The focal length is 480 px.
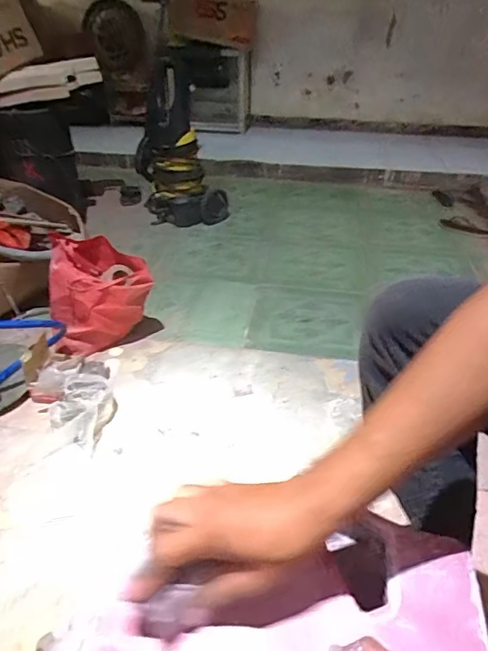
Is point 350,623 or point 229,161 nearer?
point 350,623

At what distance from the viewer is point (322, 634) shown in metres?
0.356

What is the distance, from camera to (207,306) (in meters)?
1.567

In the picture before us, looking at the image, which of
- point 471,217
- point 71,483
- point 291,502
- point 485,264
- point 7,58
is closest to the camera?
point 291,502

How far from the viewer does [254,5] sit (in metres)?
2.437

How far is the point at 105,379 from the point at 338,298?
80.3 cm

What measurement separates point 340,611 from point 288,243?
66.51 inches

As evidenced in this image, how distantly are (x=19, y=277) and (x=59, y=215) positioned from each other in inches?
13.78

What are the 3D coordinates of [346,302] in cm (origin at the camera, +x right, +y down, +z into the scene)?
(34.0, -7.5, 158.4)

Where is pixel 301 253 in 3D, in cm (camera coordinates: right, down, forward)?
(22.7, -28.7, 190.0)

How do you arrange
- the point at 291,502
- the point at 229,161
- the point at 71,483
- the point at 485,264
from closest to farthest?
the point at 291,502 → the point at 71,483 → the point at 485,264 → the point at 229,161

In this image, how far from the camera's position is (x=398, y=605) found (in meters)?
0.371

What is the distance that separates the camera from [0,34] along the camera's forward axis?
61.56 inches

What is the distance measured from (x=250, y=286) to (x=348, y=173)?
4.079ft

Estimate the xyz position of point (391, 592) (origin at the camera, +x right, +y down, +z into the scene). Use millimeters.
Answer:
(117, 212, 380)

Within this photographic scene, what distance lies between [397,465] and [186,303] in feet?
4.132

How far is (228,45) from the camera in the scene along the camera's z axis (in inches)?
97.55

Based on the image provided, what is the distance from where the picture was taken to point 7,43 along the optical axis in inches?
63.54

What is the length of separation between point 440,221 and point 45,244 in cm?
161.1

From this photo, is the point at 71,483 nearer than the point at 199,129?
Yes

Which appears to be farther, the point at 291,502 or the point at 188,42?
the point at 188,42

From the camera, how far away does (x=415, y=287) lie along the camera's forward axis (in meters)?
0.511

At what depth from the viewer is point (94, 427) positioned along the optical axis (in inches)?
41.97
